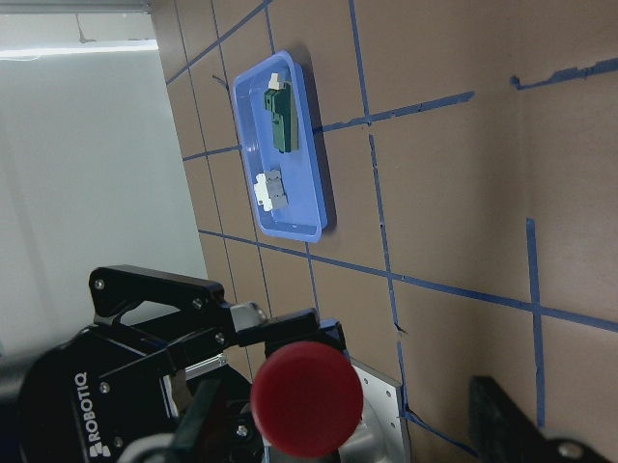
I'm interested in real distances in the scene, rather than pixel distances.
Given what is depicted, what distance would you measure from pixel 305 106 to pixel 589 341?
52.5cm

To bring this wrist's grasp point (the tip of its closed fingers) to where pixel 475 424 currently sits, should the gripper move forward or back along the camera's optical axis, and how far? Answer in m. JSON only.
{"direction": "back", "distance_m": 0.019}

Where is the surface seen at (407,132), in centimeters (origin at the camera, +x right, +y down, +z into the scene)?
(12.7, -13.0, 59.0)

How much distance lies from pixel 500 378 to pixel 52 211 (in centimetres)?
212.2

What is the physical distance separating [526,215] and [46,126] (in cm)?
220.6

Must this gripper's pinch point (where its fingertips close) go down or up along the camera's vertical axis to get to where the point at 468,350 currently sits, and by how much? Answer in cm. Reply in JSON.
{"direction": "down", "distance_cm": 9.9}

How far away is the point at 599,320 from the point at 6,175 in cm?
229.0

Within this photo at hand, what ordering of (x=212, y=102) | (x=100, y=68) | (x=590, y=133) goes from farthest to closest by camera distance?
(x=100, y=68), (x=212, y=102), (x=590, y=133)

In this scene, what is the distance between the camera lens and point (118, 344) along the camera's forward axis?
0.21 metres

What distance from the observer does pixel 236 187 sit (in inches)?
44.42

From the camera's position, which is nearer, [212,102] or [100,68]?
[212,102]

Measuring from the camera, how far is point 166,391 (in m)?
0.21

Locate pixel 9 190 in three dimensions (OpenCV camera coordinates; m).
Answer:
(-1.351, -0.184, 2.002)

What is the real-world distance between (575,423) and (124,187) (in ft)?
7.15

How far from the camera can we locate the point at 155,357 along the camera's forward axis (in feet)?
0.67

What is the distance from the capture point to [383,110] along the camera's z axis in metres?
0.62

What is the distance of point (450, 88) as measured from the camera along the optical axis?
51.6 centimetres

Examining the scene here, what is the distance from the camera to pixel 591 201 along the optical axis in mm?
414

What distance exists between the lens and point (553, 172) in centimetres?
43.8

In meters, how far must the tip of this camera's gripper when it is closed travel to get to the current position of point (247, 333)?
0.06

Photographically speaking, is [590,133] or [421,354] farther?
[421,354]

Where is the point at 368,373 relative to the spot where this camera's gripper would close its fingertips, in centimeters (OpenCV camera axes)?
(9.0, 19.5, 63.6)

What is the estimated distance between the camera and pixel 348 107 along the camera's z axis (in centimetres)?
68.0

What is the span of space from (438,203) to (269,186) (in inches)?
16.32

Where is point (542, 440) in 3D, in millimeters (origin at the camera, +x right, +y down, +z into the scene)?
(57, 52, 111)

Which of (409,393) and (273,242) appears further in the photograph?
(273,242)

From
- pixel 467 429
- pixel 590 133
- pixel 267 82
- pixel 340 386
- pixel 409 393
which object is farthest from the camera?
pixel 267 82
